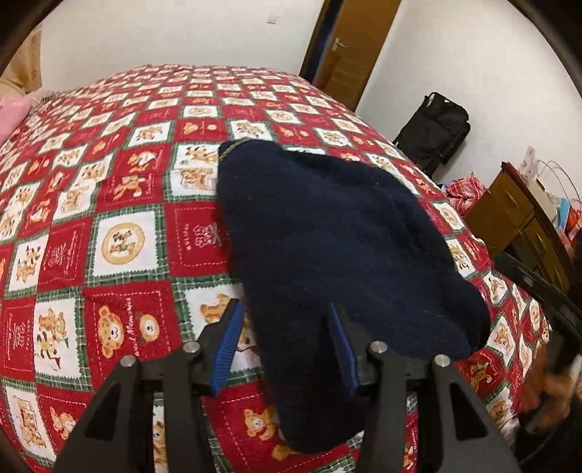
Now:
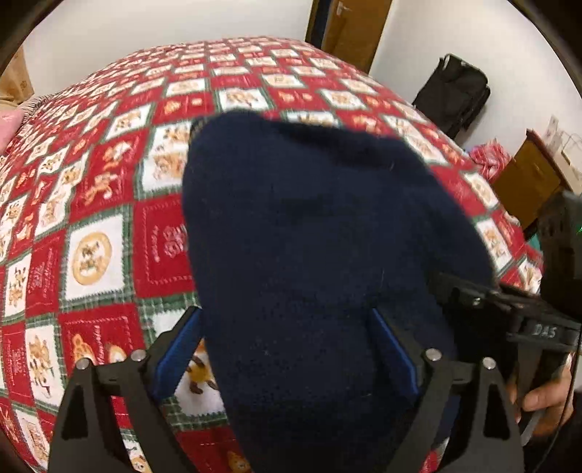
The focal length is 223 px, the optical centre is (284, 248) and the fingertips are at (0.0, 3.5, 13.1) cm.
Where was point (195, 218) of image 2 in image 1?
[235, 220]
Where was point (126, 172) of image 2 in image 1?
[154, 178]
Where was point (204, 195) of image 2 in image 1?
[242, 201]
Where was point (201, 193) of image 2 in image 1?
[239, 200]
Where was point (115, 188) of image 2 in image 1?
[145, 189]
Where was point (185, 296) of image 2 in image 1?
[213, 277]
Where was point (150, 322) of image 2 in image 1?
[183, 295]
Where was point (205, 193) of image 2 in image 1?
[243, 199]
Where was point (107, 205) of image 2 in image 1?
[138, 201]
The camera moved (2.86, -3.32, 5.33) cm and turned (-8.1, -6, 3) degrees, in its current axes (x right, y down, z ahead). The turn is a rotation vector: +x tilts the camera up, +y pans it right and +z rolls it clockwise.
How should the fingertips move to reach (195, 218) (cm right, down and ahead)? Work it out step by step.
Match in image 1: (235, 220)
Lens distortion: small
Without the rotation = (235, 220) rotated by (8.1, 6, -3) degrees = (256, 190)
Parallax in x = 256 − 195 = 61 px
Pixels from centre = 256 − 284 = -28 px
Depth = (focal length × move right − pixels from centre × move ahead) / parallax = (223 × 2.86 − (-28) × 5.33) / 61 = (637.78 − (-149.24)) / 61 = 787.02 / 61 = 12.9 cm
Right of the camera ≈ -5.5 cm
Down from the camera ≈ -1.8 cm
Offset = (right, down, depth) − fingertips = (-5.5, -1.8, 12.9) − (0.0, 3.5, 13.1) = (-5.5, -5.3, -0.2) cm
Between the fingers? no
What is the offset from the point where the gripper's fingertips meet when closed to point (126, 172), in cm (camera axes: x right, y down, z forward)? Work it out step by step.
Match in image 1: (154, 178)
Lens distortion: too large to triangulate
Depth by eye ≈ 19.6 cm
Right of the camera ≈ -18.0 cm
Down from the camera ≈ -8.6 cm
Offset = (right, down, depth) − fingertips = (-18.0, -8.6, 19.6) − (0.0, 3.5, 13.1) = (-18.0, -12.1, 6.5) cm
Between the fingers? no
